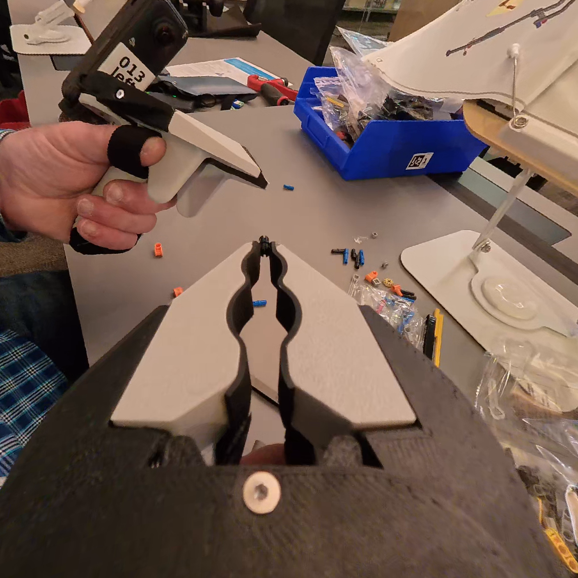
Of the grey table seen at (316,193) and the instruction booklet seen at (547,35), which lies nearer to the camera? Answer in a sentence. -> The nearer one is the instruction booklet.
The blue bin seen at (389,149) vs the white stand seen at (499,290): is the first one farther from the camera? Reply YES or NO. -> YES
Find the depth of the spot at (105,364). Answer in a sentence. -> It's roughly 73 millimeters from the lens.
